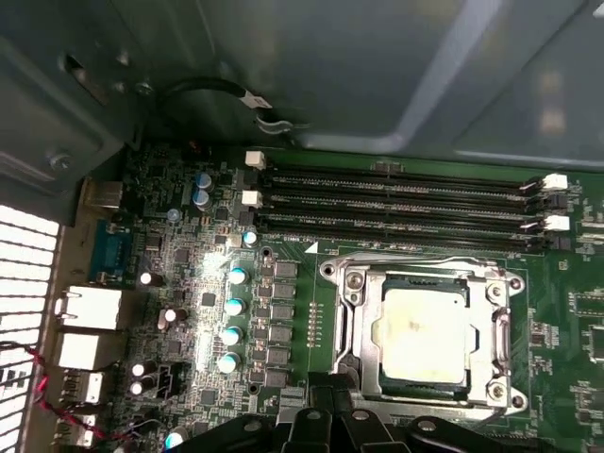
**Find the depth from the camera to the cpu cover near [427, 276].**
183 mm.

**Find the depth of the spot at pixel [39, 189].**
138 mm.

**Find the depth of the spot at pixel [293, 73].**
143 mm.

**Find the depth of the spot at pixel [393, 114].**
167 mm.

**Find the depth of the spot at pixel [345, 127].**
184 mm.

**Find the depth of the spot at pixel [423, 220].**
192 mm.

